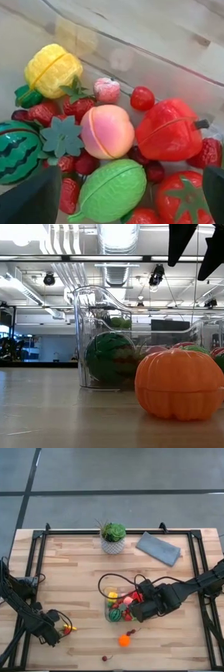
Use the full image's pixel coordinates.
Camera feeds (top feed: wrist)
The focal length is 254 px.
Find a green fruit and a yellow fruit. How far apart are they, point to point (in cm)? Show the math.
Green fruit: at (112, 189), depth: about 22.5 cm
Yellow fruit: at (52, 69), depth: about 24.5 cm
Gap in the image plane: about 12.6 cm
Depth gap = 24.5 - 22.5 = 2.0 cm
Total distance = sqrt(gap in the image plane^2 + depth gap^2) = sqrt(12.6^2 + 2.0^2) = 12.8 cm
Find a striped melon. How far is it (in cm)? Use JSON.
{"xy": [7, 153], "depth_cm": 22.2}
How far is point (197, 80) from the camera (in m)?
0.274
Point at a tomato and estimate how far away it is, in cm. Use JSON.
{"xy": [187, 201], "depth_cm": 21.2}
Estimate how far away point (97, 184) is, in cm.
22.6
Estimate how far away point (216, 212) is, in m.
0.097
